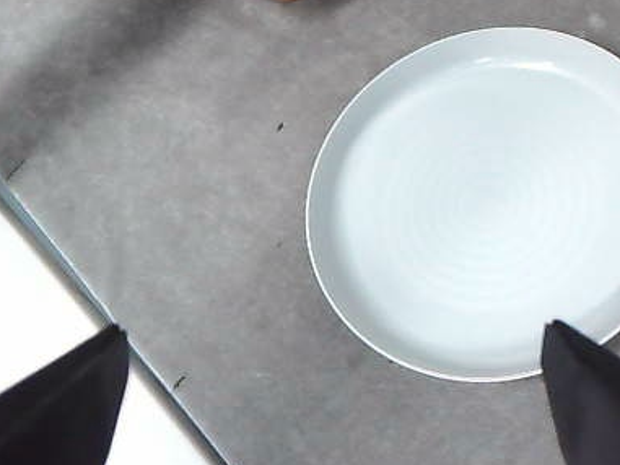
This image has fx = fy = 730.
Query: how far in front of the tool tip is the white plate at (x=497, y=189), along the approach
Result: Roughly 0.237 metres.
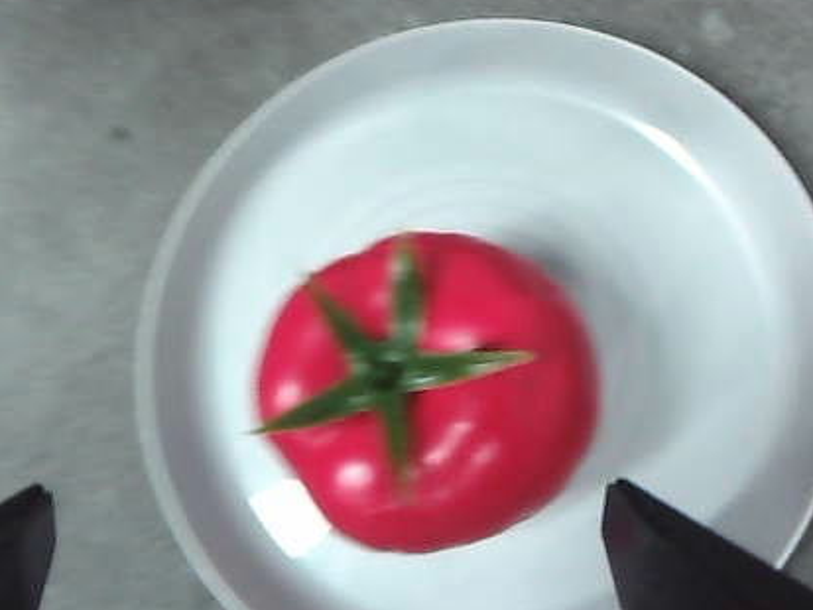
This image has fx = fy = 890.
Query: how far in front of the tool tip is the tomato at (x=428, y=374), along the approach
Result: Roughly 0.065 metres.
